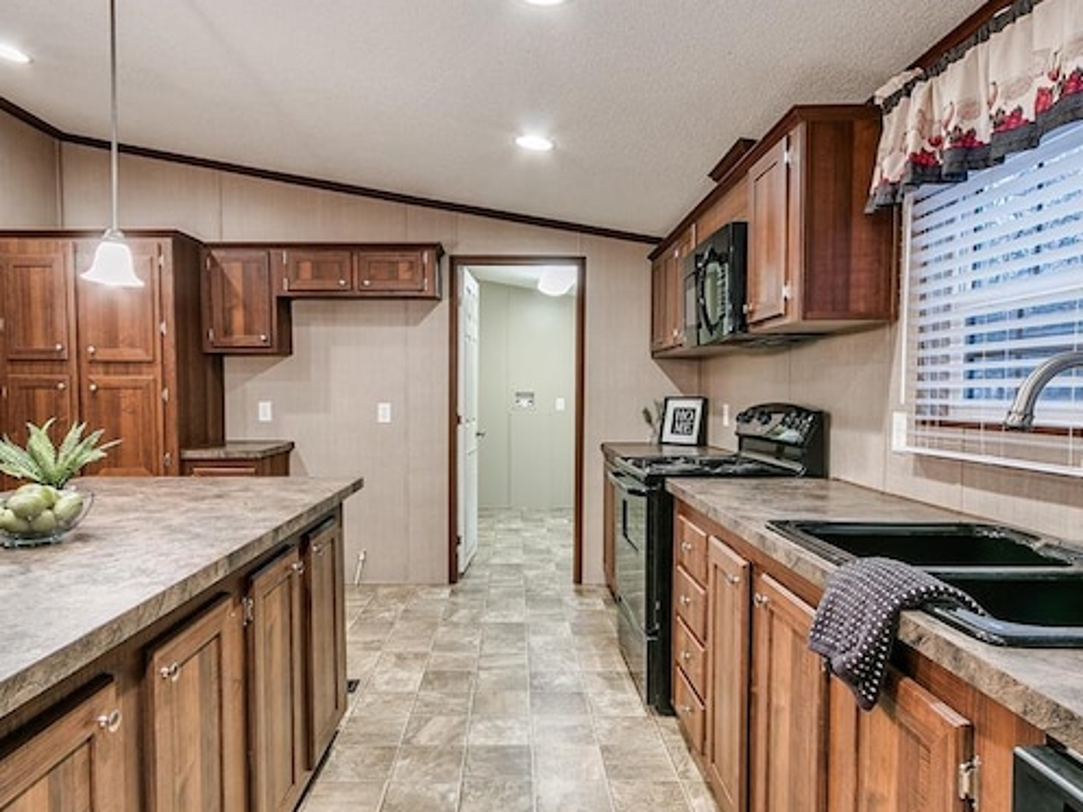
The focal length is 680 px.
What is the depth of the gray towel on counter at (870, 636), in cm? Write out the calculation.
Edge pixels: (855, 701), (976, 601)
Actual size ≈ 25.0 cm
Size in pixels = √((976 - 855)² + (701 - 601)²) = 157 px
Distance = focal length × actual size / size in pixels = 680 × 25.0 / 157 = 108.3 cm
